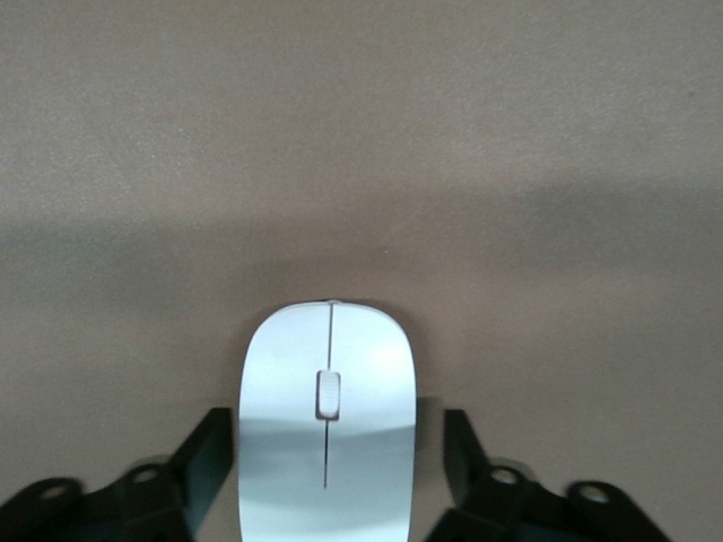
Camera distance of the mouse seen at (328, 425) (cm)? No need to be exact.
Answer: 13 cm
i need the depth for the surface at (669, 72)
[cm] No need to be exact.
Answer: 14 cm
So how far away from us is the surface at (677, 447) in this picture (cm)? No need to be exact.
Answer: 16 cm
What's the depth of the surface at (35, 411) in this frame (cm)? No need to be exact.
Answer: 16 cm
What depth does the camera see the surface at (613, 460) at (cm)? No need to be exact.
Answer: 16 cm
